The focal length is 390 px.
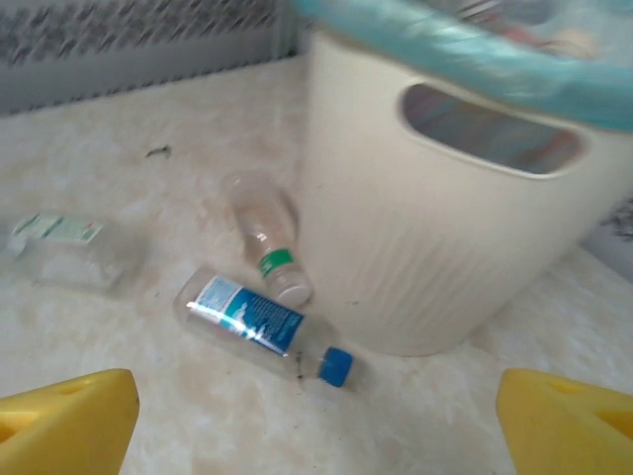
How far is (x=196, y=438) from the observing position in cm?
31.1

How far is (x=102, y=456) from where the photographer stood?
0.080 m

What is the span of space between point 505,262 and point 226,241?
0.971ft

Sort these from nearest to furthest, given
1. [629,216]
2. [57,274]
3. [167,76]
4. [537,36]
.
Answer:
[537,36], [57,274], [629,216], [167,76]

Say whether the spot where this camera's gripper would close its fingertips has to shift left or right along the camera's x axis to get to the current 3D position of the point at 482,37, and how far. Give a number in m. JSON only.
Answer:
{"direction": "right", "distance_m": 0.067}

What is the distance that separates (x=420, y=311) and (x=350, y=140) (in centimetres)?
15.3

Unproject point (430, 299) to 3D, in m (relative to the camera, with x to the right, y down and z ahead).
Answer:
(0.087, 0.044, 0.298)

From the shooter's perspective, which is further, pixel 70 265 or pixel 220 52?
pixel 220 52

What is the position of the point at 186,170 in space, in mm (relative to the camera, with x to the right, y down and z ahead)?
(-172, -94, 513)

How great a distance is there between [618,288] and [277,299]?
442mm

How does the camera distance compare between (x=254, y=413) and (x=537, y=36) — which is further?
(x=537, y=36)

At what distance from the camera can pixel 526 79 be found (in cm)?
15.3

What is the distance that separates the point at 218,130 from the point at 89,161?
0.588 feet

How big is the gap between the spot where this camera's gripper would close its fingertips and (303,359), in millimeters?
286

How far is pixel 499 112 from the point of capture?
0.185 meters

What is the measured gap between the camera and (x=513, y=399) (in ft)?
0.287

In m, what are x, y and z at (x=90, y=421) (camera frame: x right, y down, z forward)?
(-0.045, 0.035, 0.076)

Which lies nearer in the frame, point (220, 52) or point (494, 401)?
point (494, 401)

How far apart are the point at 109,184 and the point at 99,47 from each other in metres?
0.283

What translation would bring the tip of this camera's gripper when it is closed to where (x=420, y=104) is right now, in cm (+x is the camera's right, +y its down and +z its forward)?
(5.2, -10.5, 10.4)

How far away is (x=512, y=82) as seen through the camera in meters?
0.156

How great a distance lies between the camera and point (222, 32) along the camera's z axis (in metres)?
0.724

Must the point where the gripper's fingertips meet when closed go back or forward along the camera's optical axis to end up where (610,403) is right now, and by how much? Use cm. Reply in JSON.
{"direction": "back", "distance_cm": 2.1}

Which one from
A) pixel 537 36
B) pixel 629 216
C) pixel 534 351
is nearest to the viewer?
pixel 537 36

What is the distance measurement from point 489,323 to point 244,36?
2.231 ft

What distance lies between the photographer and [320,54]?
0.237 m

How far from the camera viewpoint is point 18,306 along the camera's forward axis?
35.8 cm
